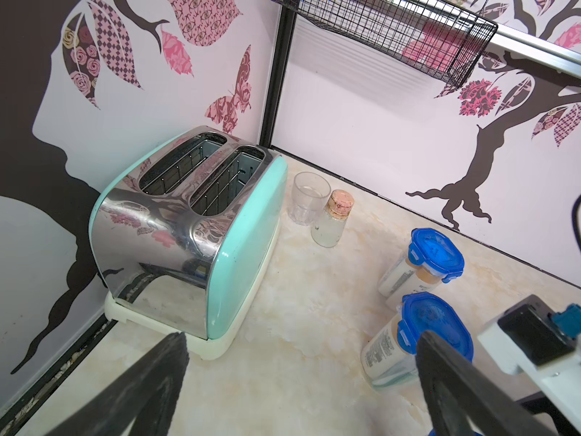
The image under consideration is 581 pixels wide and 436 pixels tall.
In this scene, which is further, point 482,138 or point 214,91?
point 482,138

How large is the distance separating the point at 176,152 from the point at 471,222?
0.80 meters

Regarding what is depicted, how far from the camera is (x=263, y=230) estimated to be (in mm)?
343

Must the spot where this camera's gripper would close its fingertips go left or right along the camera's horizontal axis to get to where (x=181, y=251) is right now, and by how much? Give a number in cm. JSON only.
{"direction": "left", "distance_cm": 11.3}

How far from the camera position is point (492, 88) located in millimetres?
528

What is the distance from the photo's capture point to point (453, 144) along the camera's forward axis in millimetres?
615

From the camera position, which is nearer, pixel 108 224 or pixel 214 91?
pixel 108 224

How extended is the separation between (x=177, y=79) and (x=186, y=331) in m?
0.33

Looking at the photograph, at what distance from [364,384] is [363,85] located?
60.3 centimetres

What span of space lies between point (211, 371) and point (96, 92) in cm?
33.8

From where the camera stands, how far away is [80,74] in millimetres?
236

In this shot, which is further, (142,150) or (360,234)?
(360,234)

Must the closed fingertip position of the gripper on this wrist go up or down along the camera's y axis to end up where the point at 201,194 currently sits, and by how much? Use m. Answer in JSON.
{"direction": "up", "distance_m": 0.074}

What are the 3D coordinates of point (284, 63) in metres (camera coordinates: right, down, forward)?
(-0.015, -0.369, 0.607)

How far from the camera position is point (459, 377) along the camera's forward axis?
0.07 metres

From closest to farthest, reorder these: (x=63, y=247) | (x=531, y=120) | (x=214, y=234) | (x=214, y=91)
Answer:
(x=214, y=234)
(x=63, y=247)
(x=214, y=91)
(x=531, y=120)

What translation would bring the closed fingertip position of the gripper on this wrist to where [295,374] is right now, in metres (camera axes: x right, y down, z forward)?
(0.004, 0.161, 0.259)

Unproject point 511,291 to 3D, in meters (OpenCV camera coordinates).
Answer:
(0.536, 0.168, 0.578)

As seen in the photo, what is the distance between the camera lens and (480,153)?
0.61 meters

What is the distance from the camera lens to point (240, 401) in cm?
32.2

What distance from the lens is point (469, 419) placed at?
7.4cm

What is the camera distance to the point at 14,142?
215 millimetres

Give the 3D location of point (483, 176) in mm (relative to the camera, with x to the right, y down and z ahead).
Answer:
(521, -106, 635)

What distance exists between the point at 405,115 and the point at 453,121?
0.383 ft

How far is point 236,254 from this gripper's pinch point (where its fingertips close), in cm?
17.1

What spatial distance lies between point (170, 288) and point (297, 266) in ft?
0.83

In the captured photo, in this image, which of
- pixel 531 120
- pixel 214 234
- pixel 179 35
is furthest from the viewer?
pixel 531 120
